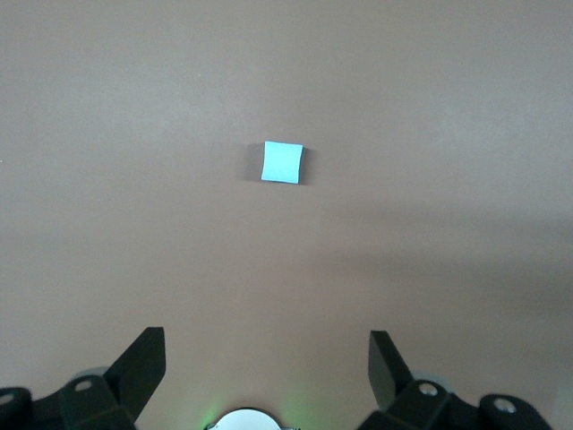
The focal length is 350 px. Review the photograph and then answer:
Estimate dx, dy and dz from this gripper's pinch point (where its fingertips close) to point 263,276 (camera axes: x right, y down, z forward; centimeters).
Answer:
(-3.7, 4.4, 47.8)

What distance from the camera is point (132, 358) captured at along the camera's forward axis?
123 millimetres

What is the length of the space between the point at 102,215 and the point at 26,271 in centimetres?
18.5

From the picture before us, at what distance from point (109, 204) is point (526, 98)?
0.751 m

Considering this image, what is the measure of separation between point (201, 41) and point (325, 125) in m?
0.248

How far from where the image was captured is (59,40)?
22.45 inches

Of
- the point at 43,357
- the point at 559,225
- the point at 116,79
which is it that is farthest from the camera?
the point at 43,357

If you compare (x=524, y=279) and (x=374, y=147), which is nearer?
(x=374, y=147)

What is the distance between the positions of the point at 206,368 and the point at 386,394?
24.67 inches

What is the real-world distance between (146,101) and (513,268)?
2.374 feet

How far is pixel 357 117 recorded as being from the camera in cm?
59.4

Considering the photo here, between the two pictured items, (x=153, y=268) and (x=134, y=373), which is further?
(x=153, y=268)

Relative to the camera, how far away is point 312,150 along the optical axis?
1.980ft

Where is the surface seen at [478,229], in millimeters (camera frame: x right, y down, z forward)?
(344, 20, 628)

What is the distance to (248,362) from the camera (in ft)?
2.201

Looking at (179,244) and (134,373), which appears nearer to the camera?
(134,373)

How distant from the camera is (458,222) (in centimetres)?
62.5

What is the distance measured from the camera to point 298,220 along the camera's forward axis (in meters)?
0.625

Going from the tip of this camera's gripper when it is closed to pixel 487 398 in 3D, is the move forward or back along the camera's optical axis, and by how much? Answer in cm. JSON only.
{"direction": "back", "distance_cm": 6.3}

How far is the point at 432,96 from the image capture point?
588 mm

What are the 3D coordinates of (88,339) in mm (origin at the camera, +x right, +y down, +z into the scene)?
(-387, 231, 661)

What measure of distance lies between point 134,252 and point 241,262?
0.643 feet

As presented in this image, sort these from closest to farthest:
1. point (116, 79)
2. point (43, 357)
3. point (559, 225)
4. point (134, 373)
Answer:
point (134, 373) < point (116, 79) < point (559, 225) < point (43, 357)

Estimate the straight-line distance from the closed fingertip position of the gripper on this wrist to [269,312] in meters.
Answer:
0.503

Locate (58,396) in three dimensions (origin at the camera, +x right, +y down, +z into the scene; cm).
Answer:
(-7.2, 5.5, 10.7)

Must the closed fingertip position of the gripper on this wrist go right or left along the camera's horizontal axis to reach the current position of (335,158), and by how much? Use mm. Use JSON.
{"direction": "right", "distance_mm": 91}

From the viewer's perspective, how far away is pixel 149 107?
58.9 centimetres
